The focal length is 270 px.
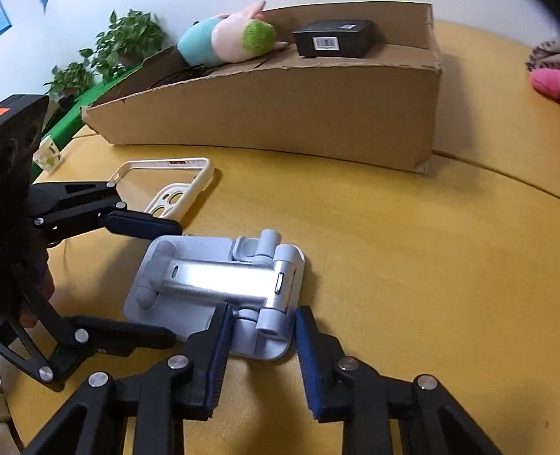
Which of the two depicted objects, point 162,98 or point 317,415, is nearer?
point 317,415

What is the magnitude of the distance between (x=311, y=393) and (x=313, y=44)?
1.367ft

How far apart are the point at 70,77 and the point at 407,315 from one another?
98.12 inches

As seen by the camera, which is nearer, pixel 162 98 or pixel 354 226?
pixel 354 226

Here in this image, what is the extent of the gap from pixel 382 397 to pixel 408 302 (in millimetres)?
72

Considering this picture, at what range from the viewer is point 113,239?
0.689 feet

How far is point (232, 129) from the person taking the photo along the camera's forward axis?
0.211 m

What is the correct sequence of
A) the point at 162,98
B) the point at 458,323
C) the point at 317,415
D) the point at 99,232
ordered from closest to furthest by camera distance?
the point at 317,415 < the point at 458,323 < the point at 162,98 < the point at 99,232

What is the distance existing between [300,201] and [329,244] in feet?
0.134

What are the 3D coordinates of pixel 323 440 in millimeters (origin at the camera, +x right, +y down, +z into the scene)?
(21, 94, 90)

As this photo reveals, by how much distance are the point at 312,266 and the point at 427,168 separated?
104 millimetres

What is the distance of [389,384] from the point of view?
0.070m

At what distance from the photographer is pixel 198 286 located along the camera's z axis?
0.128 meters

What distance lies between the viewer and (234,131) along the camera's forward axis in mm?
212

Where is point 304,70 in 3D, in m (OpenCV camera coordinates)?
(0.015, -0.089, 0.132)

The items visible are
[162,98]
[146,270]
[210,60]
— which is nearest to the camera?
[146,270]

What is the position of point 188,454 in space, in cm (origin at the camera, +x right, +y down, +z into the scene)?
(-4.5, 11.6, 9.3)

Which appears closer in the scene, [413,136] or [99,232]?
[413,136]

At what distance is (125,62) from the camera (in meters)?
1.016

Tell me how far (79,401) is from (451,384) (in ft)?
0.481

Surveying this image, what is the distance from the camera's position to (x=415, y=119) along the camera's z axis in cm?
13.1

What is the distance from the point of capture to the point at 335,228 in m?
0.160

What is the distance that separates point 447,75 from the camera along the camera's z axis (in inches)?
10.37
